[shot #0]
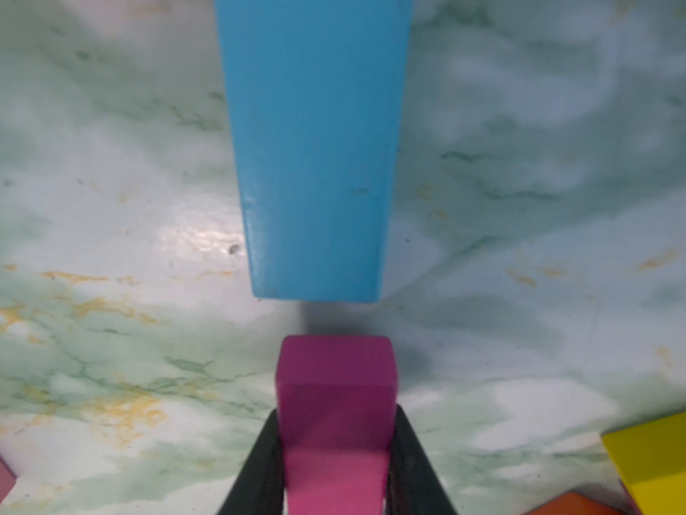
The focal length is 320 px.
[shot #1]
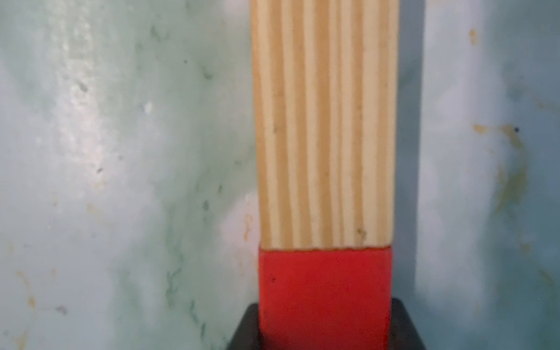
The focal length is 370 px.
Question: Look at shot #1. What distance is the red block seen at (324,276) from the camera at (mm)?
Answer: 81 mm

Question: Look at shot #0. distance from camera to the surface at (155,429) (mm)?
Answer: 118 mm

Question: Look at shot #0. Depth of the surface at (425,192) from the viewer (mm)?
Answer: 72 mm

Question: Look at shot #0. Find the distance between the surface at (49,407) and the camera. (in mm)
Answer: 113 mm

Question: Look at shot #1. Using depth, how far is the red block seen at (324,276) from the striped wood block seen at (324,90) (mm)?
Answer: 37 mm

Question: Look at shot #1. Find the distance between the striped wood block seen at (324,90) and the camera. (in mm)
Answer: 70 mm

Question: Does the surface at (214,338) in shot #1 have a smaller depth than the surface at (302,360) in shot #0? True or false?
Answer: false

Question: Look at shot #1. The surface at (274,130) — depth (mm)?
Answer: 72 mm

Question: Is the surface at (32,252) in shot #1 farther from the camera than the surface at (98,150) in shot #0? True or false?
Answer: true

